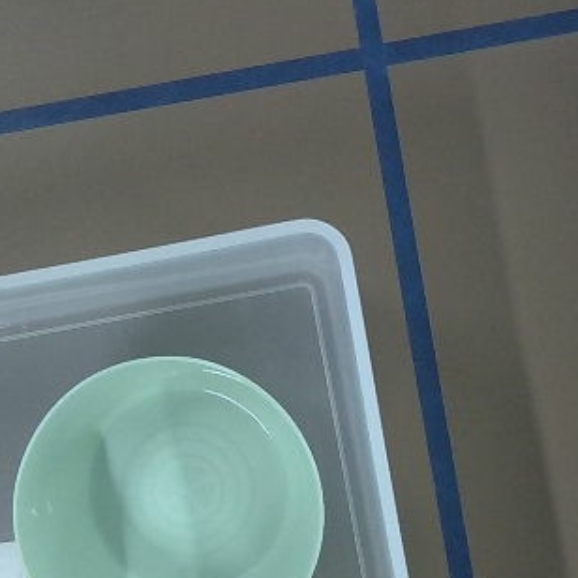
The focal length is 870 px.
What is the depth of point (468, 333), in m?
0.379
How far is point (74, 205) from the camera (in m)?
0.387
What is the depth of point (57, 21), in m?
0.389
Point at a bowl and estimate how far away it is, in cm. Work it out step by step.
Location: (169, 515)
Endpoints: (14, 515), (323, 515)
Apparent size = 323 - 14 = 309 px
Actual size: about 12.4 cm
Distance = focal length * actual size / apparent size = 870 * 12.4 / 309 = 34.9 cm
